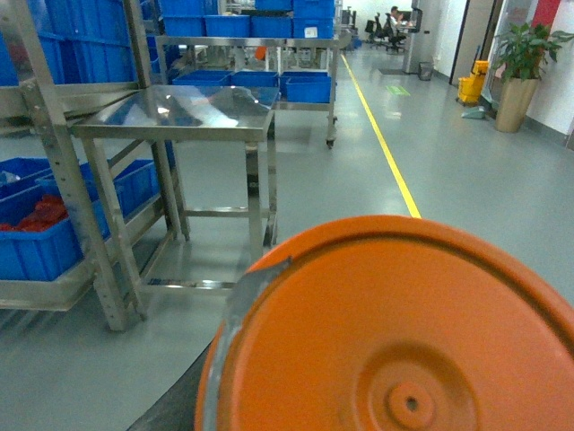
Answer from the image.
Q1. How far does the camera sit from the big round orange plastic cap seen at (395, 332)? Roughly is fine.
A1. Somewhere near 88 mm.

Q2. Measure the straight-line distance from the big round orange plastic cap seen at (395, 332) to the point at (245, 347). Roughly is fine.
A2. Approximately 36 mm.

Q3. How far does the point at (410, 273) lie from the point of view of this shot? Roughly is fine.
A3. It's about 93 mm away.

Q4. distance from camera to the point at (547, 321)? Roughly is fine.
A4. It's 85 mm away.

